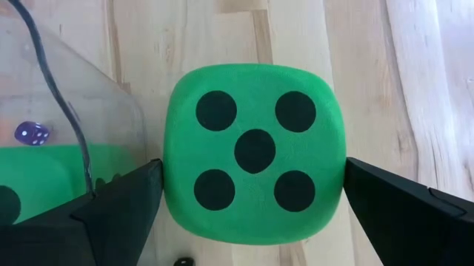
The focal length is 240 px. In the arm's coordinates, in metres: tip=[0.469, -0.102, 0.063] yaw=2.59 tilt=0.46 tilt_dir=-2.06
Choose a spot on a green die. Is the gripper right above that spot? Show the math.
Green die: pixel (255, 152)
Spot straight below the gripper: (257, 174)
Error right in the image ≈ -0.002 m
Error up in the image ≈ 0.009 m
Image right, in the arm's axes = (cos(yaw), sin(yaw)) = (cos(2.59), sin(2.59)) = (-0.852, 0.524)
Image up, in the arm's axes = (-sin(yaw), cos(yaw)) = (-0.524, -0.852)
Move = error right × image right + error up × image up = -0.002 × (-0.852, 0.524) + 0.009 × (-0.524, -0.852) = (-0.003, -0.009) m
New position = tip + move = (0.469, -0.102) + (-0.003, -0.009) = (0.466, -0.111) m
Distance to move = √((-0.003)² + (-0.009)²) = 0.009 m
Lined up (within 0.02 m)? 0.009 < 0.02, so yes
